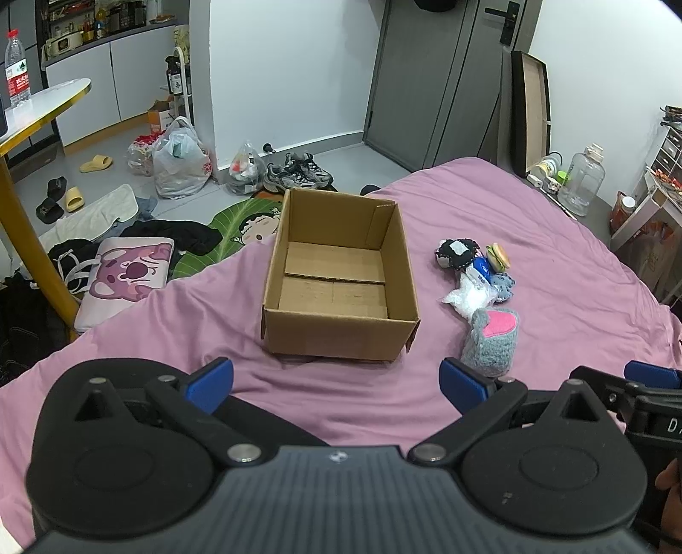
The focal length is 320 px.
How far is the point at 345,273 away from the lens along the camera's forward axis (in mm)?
442

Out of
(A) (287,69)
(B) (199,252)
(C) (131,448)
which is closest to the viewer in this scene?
(C) (131,448)

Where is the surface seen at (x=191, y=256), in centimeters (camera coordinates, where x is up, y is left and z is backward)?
(9.7, 49.7, -100.5)

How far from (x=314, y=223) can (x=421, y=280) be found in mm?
176

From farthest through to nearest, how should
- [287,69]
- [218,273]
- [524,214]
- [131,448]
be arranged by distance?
1. [287,69]
2. [524,214]
3. [218,273]
4. [131,448]

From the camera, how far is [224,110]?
1.091 metres

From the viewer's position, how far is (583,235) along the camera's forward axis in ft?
1.910

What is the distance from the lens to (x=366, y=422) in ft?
1.021

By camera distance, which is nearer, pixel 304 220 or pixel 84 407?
pixel 84 407

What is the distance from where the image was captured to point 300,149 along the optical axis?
1475 mm

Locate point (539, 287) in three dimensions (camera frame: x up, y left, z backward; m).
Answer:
(-0.005, -0.347, -0.465)

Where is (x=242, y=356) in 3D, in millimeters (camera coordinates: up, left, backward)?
(-80, 106, -339)

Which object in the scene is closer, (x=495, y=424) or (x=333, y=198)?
(x=495, y=424)

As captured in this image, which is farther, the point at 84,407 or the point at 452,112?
the point at 452,112

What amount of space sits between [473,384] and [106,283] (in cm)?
98.0

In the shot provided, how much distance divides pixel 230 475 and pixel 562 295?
579 millimetres

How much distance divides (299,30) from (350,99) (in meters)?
0.512

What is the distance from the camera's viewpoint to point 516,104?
0.709m

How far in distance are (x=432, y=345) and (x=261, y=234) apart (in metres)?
0.877

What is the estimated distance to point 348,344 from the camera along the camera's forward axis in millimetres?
322

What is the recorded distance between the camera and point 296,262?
44.3cm

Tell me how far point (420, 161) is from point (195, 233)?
113.2 centimetres

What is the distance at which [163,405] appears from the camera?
0.074m
